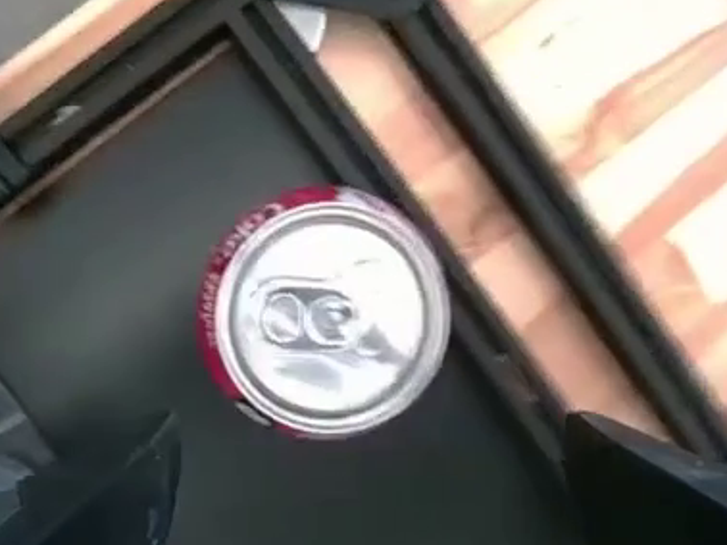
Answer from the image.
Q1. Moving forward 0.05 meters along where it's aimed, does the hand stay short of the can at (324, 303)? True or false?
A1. false

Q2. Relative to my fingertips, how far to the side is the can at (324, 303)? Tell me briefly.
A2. Measured left/right from the fingertips, the can at (324, 303) sits 0.008 meters left.

